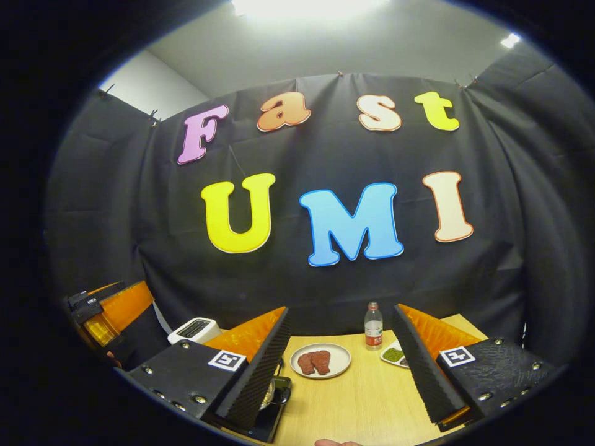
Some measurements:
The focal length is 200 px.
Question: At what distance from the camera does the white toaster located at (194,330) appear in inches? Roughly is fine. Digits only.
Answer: 20

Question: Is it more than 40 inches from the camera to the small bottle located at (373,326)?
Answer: No.

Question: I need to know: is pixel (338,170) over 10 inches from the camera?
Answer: Yes.

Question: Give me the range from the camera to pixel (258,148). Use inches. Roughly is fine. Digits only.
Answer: 31

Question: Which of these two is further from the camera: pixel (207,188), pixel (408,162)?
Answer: pixel (207,188)

